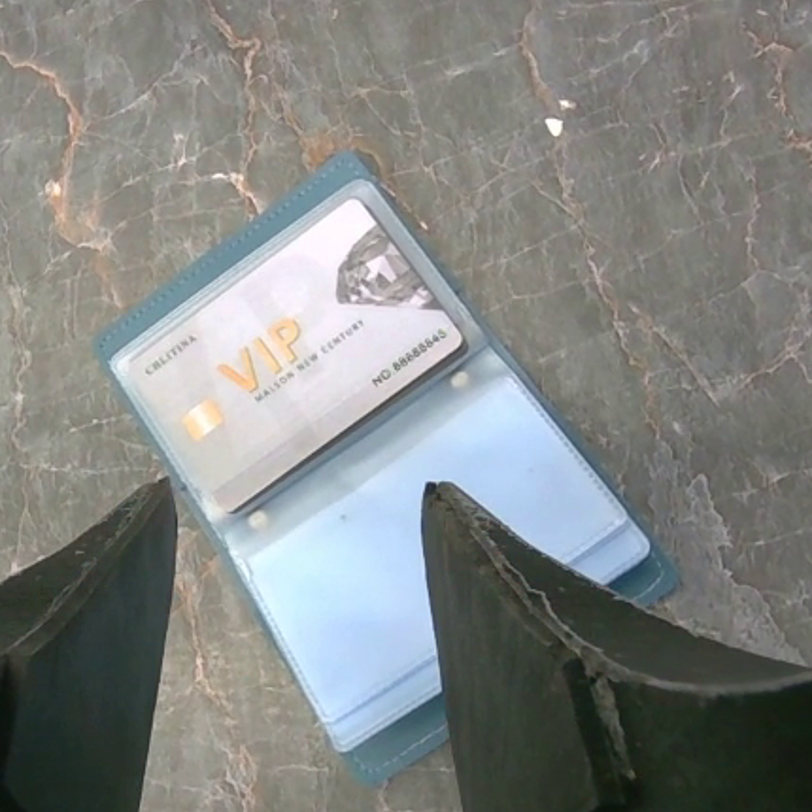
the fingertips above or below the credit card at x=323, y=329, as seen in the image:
below
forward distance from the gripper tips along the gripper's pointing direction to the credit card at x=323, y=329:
9 cm
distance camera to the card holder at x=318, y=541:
23 cm
